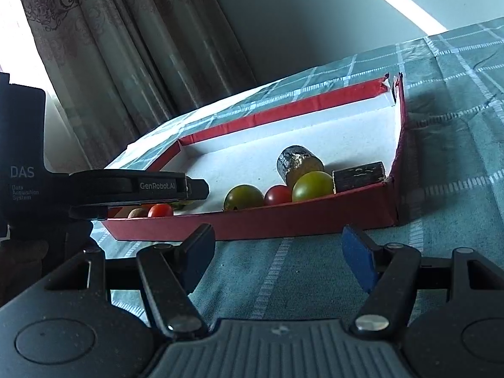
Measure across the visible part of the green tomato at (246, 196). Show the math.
Physical size ≈ 3.0 cm
Endpoints: (225, 198), (262, 195)
Apparent size = √((262 - 225)² + (198 - 195)²) = 37 px
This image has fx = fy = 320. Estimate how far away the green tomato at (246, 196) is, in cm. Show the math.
Depth = focal length × physical size / apparent size = 320 × 3.0 / 37 = 25.9 cm
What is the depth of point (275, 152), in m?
0.361
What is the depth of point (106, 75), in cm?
97.0
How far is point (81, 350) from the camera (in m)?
0.042
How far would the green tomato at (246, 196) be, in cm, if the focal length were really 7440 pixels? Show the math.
Depth = focal length × physical size / apparent size = 7440 × 3.0 / 37 = 603.2 cm
